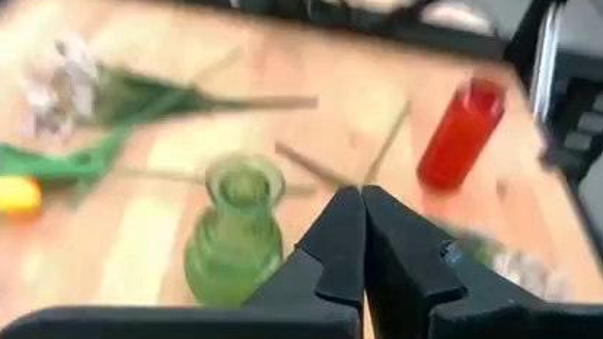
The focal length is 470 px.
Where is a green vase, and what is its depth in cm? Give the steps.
Location: (232, 230)
Edges: (196, 229), (280, 231)
Span in the image = √((280 − 196)² + (231 − 229)²) = 84 px
True span ≈ 6.0 cm
Distance from the camera = focal length × true span / span in the image = 470 × 6.0 / 84 = 33.6 cm
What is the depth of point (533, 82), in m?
0.677
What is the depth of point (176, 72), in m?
0.573
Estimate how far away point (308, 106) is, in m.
0.574
